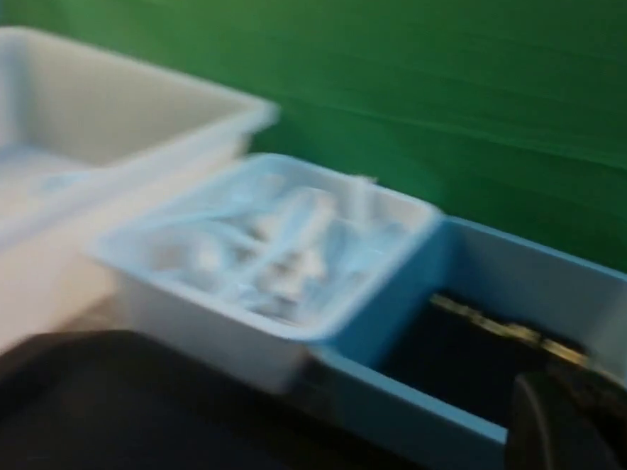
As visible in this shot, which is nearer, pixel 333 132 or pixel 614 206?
pixel 614 206

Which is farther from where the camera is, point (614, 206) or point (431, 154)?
point (431, 154)

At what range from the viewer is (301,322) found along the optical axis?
49.1cm

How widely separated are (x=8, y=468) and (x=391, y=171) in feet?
1.499

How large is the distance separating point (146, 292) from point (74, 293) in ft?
0.336

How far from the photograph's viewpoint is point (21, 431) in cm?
45.0

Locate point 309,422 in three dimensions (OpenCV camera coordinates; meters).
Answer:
(-0.003, 0.141, 0.482)

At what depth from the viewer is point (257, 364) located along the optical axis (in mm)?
489

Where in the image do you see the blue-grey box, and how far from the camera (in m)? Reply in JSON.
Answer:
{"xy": [425, 404], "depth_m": 0.406}

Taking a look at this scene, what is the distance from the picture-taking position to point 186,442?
460mm

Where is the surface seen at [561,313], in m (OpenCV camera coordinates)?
(0.244, 0.078, 0.630)

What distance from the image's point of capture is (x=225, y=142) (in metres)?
0.658

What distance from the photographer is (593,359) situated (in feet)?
1.982

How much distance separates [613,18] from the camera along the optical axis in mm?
548

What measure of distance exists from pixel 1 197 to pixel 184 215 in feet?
0.915

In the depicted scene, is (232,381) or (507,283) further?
(507,283)

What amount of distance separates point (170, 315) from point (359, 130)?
32.0 centimetres

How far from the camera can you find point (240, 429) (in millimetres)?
477
